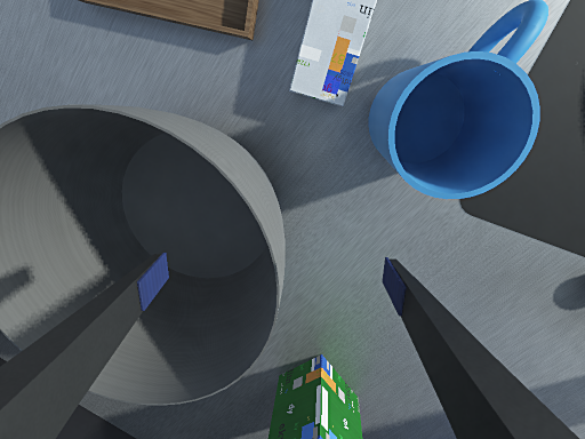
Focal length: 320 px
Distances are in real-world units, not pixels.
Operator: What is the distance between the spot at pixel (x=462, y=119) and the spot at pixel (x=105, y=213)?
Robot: About 27.8cm
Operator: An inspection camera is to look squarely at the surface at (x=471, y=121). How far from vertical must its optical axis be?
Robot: About 90 degrees
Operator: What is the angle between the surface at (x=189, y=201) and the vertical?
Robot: About 90 degrees
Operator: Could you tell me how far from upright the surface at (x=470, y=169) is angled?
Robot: About 0 degrees
